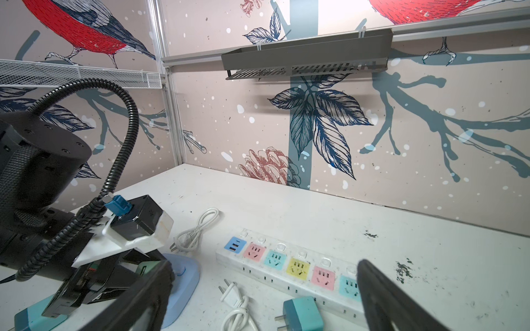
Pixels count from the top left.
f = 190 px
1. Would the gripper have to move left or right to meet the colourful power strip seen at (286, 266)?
right
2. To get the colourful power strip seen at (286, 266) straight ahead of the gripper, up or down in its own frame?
down
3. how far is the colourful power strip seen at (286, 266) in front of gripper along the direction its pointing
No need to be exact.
around 0.15 metres
